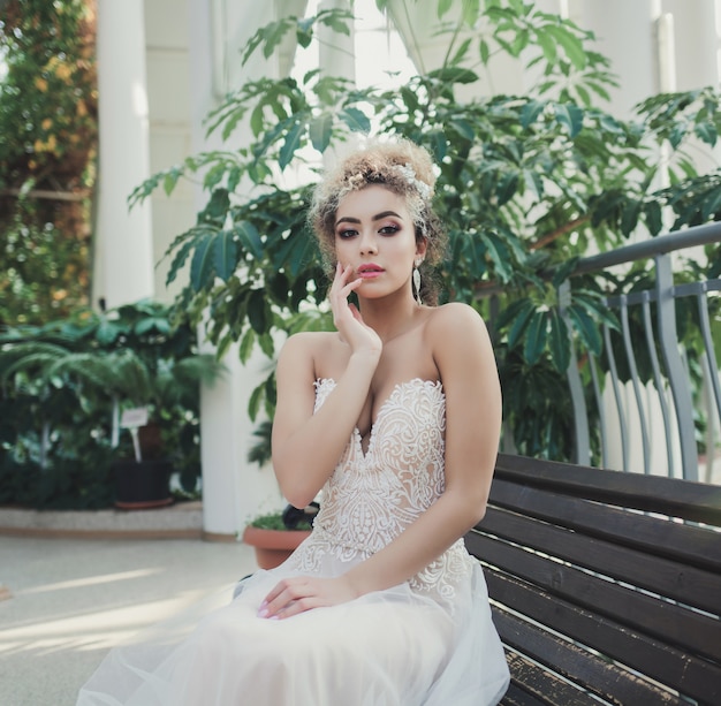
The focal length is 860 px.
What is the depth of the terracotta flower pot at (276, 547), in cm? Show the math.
Edges: (243, 530), (308, 536)
Real size ≈ 26.8 cm
Size in the image = √((308 − 243)² + (536 − 530)²) = 65 px
Depth = focal length × real size / size in the image = 860 × 26.8 / 65 = 354.6 cm
